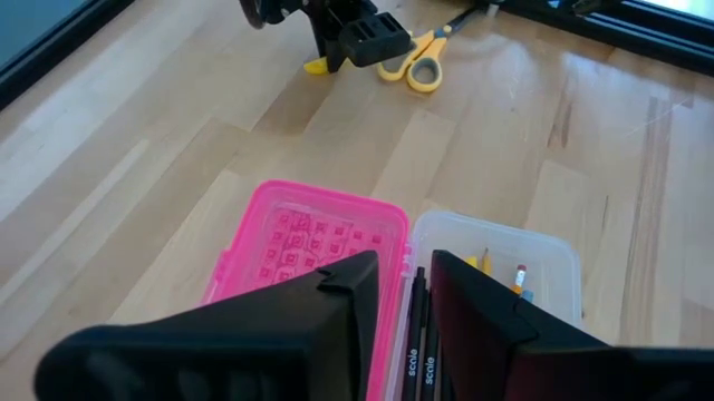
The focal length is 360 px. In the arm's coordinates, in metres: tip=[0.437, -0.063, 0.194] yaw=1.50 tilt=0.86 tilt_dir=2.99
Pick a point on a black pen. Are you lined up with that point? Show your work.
Black pen: pixel (420, 282)
Spot straight below the gripper: (351, 351)
Offset right in the image ≈ 0.055 m
Offset up in the image ≈ 0.051 m
Image right, in the arm's axes = (cos(yaw), sin(yaw)) = (cos(1.50), sin(1.50)) = (0.071, 0.997)
Image up, in the arm's axes = (-sin(yaw), cos(yaw)) = (-0.997, 0.071)
Move = offset right · image right + offset up · image up = 0.055 · (0.071, 0.997) + 0.051 · (-0.997, 0.071) = (-0.047, 0.058) m
Target = tip + move = (0.437, -0.063) + (-0.047, 0.058) = (0.390, -0.005) m
Distance to move = √((-0.047)² + 0.058²) = 0.075 m
Lined up (within 0.02 m)? 0.075 ≥ 0.02, so no
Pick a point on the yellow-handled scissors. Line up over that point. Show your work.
Yellow-handled scissors: pixel (417, 62)
Spot straight below the gripper: (351, 351)
Offset right in the image ≈ 0.070 m
Offset up in the image ≈ 0.304 m
Image right, in the arm's axes = (cos(yaw), sin(yaw)) = (cos(1.50), sin(1.50)) = (0.071, 0.997)
Image up, in the arm's axes = (-sin(yaw), cos(yaw)) = (-0.997, 0.071)
Move = offset right · image right + offset up · image up = 0.070 · (0.071, 0.997) + 0.304 · (-0.997, 0.071) = (-0.298, 0.091) m
Target = tip + move = (0.437, -0.063) + (-0.298, 0.091) = (0.139, 0.028) m
Distance to move = √((-0.298)² + 0.091²) = 0.312 m
Lined up already (within 0.02 m)? 0.312 ≥ 0.02, so no
